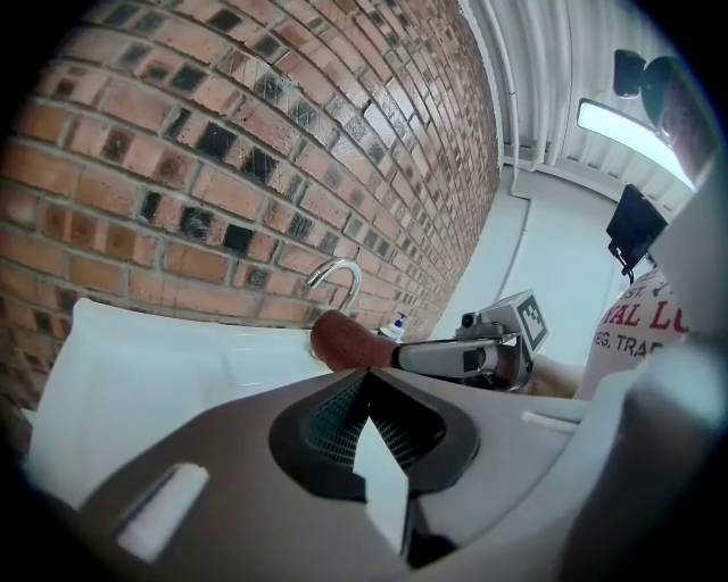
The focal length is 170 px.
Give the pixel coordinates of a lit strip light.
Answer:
(631, 132)

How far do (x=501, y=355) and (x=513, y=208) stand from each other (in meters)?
1.902

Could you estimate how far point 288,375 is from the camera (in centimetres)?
31.8

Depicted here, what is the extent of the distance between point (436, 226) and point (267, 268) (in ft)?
2.230

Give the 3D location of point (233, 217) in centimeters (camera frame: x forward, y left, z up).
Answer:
(22.3, 20.9, 11.5)

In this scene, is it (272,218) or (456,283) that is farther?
(456,283)

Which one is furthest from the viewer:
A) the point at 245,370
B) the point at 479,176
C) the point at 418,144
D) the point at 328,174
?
the point at 479,176

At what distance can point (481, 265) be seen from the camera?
1.363m

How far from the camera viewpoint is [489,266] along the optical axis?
132.6 centimetres

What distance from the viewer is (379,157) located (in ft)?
1.157

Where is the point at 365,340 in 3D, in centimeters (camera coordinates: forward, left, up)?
(15.2, -0.1, -4.7)

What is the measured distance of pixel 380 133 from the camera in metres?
0.319

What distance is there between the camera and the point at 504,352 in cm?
14.2

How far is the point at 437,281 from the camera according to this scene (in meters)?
1.008

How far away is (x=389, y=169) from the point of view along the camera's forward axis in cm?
39.1

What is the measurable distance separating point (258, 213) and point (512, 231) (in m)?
1.875

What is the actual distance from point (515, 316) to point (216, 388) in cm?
42.0

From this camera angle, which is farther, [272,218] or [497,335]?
[272,218]
